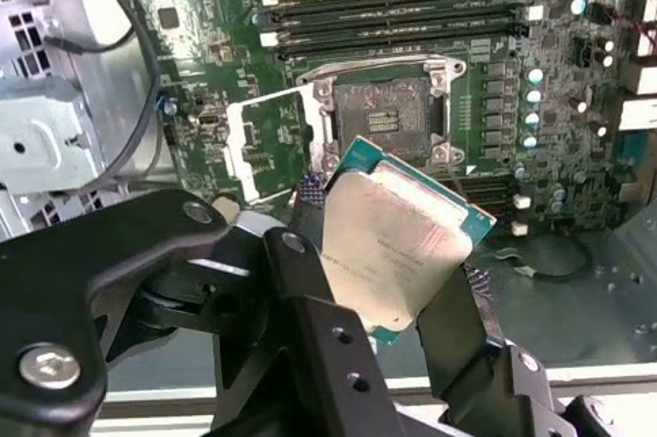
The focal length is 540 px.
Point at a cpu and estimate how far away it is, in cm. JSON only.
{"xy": [392, 244], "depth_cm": 14.4}
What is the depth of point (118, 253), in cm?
8.5
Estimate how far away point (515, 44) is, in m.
0.314
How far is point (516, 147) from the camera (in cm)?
34.8
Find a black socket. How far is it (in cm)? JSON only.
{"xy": [387, 99], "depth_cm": 33.3}
